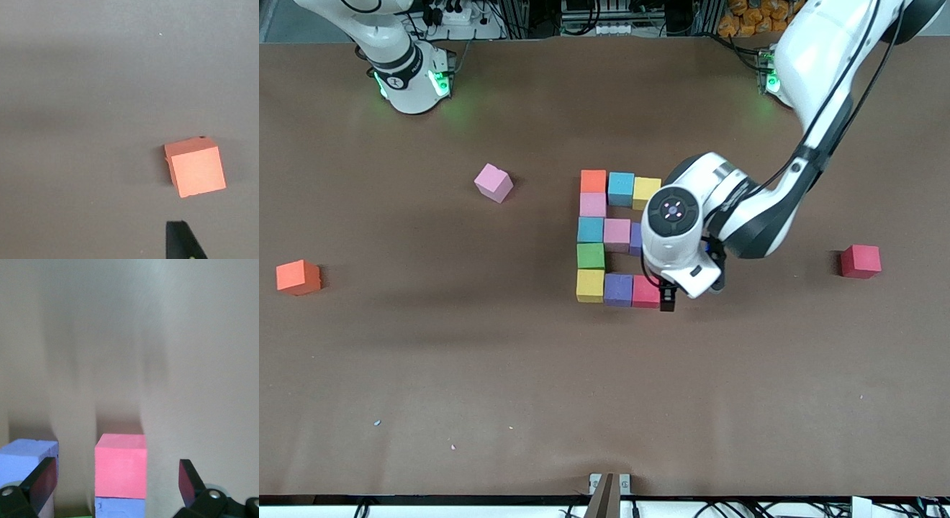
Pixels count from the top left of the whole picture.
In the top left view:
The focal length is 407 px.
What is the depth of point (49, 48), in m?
0.579
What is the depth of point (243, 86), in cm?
56.8
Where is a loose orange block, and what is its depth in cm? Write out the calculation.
Pixel: (195, 167)
Opposite edges: (189, 139), (200, 193)
Size in the image = sqrt((200 - 189)^2 + (193 - 139)^2) = 55 px
Physical size: about 7.5 cm
Distance from the camera = focal length * physical size / size in the image = 407 * 7.5 / 55 = 55.5 cm
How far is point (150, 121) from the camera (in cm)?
58.4
